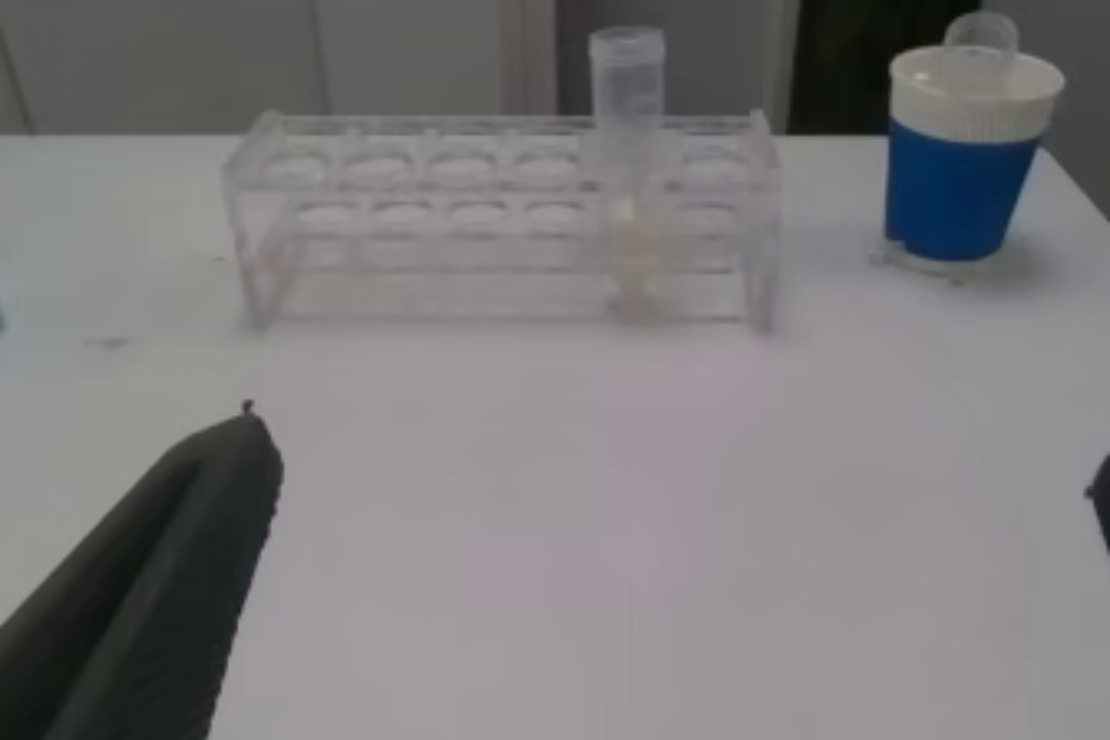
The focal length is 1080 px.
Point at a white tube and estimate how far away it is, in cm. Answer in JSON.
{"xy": [629, 150], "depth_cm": 46.8}
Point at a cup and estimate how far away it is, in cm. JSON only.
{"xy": [969, 150], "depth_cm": 48.6}
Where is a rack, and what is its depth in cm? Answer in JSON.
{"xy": [507, 219], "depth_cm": 50.2}
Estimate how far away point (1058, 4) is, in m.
1.43
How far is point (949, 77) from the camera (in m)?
0.49
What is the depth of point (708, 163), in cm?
50.6
